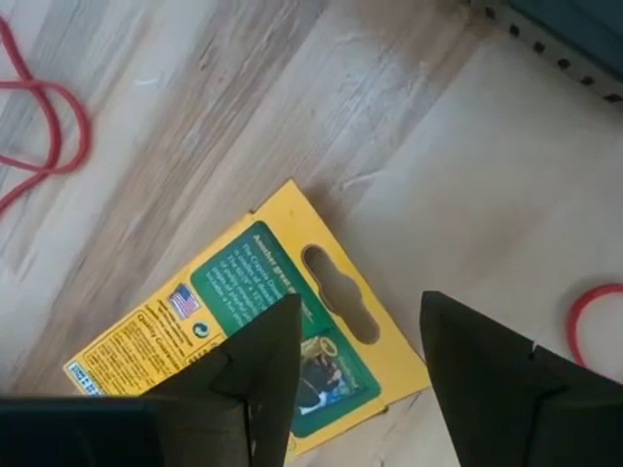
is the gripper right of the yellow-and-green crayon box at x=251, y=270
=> Yes
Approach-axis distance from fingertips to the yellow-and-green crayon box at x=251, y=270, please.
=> 0.9 in
